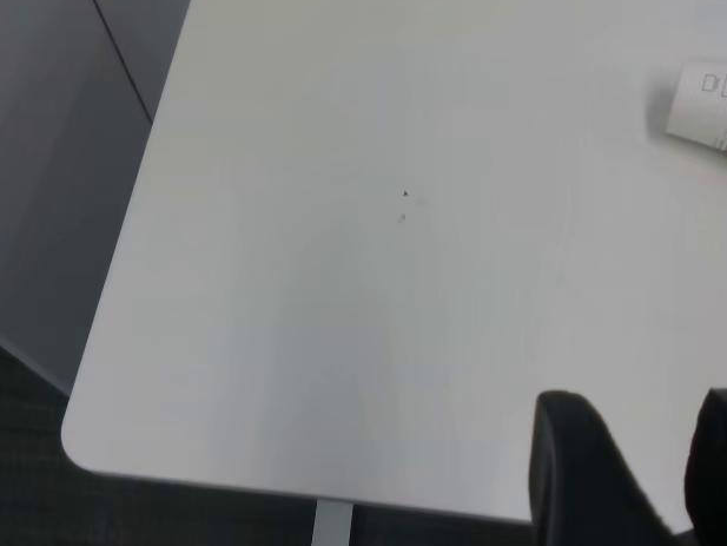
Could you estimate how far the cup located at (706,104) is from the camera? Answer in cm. Looks like 52.3 cm.
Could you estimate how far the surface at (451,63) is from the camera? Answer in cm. Looks like 62.1 cm.
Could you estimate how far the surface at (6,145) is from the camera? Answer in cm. Looks like 86.3 cm.
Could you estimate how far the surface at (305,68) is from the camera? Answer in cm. Looks like 62.4 cm.
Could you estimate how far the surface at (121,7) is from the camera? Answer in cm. Looks like 101.1 cm.
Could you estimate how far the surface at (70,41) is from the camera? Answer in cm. Looks like 94.1 cm.
